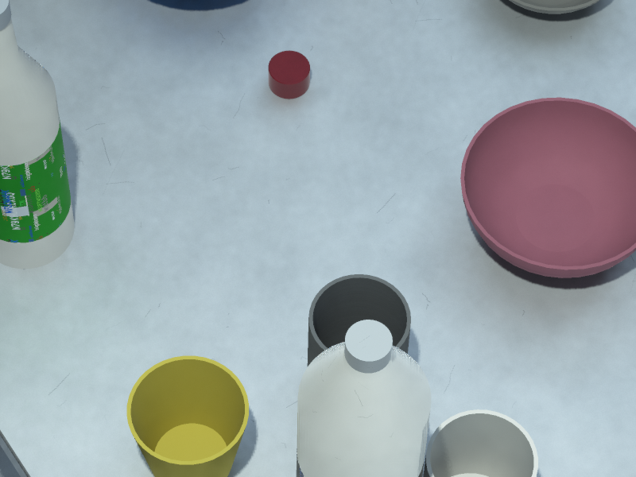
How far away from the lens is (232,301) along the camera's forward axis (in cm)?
182.4

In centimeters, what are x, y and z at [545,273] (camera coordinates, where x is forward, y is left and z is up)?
(179.0, -17.6, -2.7)

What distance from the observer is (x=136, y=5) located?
6.475 feet

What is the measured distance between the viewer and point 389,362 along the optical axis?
1.47 meters

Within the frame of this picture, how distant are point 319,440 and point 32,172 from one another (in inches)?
14.08

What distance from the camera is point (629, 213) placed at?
1.85m

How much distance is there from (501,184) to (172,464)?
38.8 centimetres

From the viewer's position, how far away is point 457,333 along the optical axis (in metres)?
1.81

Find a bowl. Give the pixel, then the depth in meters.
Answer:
(554,187), 1.879 meters

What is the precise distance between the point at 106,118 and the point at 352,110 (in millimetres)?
204

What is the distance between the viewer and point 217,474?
5.588 ft

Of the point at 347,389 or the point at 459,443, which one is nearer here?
the point at 347,389

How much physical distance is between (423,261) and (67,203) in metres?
0.29

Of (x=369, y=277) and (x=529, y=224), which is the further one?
(x=529, y=224)

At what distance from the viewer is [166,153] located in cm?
189.6

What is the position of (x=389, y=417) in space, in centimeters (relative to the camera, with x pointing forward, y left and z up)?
(148.5, -4.6, -11.5)

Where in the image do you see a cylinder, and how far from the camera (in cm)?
[288, 75], 191.1 cm

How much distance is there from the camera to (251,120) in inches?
75.34

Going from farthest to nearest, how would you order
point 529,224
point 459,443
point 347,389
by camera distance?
1. point 529,224
2. point 459,443
3. point 347,389
